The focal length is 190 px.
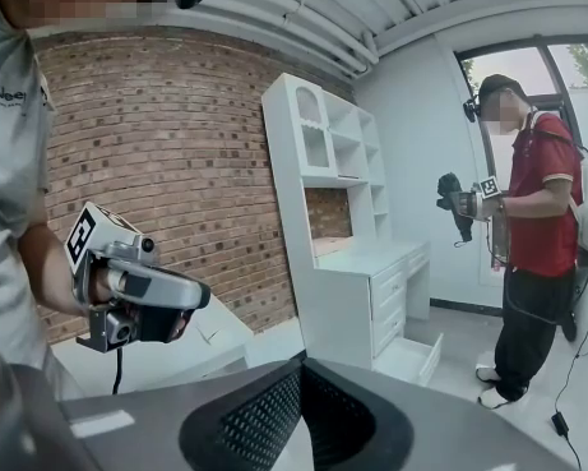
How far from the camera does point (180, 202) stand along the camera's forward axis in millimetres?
949

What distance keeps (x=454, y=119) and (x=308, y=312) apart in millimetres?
2026

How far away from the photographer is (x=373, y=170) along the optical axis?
5.245ft

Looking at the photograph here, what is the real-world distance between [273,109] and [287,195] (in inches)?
21.96

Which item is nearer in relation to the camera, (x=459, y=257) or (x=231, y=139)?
(x=231, y=139)

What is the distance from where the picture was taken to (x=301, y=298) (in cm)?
120.9

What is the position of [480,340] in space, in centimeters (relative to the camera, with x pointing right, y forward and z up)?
(142.7, 95.4, -74.7)

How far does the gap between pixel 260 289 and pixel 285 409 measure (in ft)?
3.822

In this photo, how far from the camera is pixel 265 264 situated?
1228mm

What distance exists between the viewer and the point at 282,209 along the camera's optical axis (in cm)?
120.4

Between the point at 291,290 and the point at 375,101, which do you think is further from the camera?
the point at 375,101

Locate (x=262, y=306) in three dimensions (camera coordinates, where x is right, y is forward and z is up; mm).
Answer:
(-212, 1189, -460)

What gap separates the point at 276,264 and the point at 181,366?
0.920 metres

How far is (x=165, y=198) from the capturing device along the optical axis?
90.2 cm

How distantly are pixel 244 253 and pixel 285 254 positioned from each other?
29.8 centimetres

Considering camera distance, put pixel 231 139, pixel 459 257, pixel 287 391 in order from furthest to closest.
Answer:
1. pixel 459 257
2. pixel 231 139
3. pixel 287 391

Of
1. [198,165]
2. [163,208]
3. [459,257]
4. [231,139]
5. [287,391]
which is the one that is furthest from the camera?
[459,257]

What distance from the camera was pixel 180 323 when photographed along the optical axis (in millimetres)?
201

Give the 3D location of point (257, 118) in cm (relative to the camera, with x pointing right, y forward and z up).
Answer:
(-25.5, 124.2, 80.5)

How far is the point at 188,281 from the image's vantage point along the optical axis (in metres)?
0.166

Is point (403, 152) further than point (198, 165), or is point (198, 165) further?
point (403, 152)

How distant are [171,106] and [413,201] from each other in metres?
2.016

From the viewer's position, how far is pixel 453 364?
84.9cm
